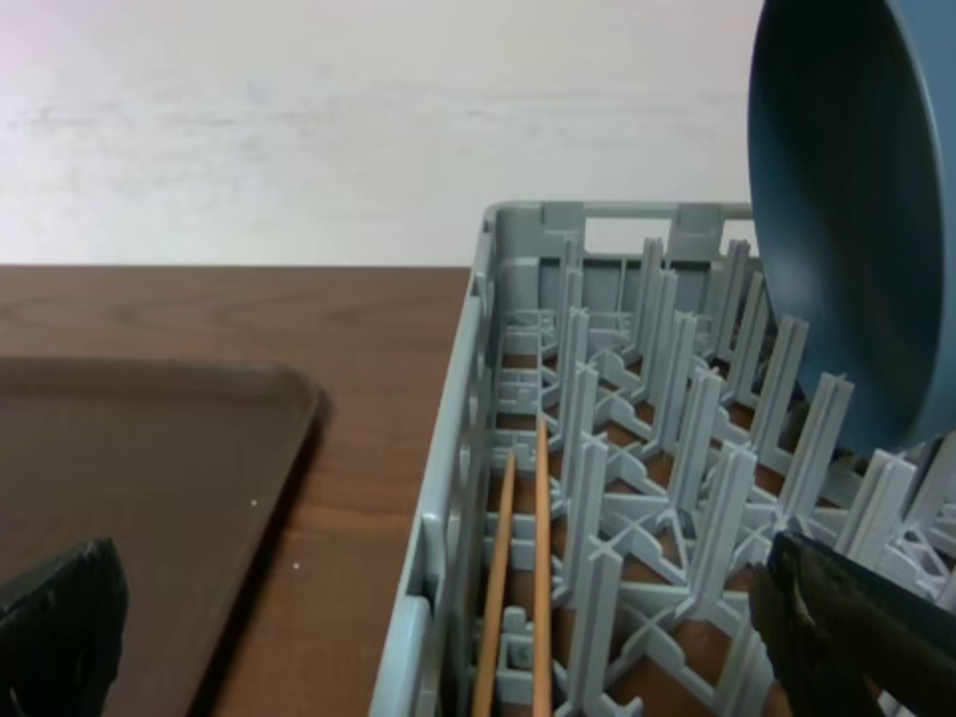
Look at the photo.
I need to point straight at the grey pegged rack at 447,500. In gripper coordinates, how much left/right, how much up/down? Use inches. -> 0.2 in right; 2.4 in down
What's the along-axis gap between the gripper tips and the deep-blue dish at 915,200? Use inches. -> about 8.1 in
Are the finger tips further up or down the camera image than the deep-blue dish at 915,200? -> down
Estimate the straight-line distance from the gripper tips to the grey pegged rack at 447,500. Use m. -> about 0.118 m
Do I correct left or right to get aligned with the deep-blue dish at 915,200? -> right
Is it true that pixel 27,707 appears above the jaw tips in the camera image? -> no
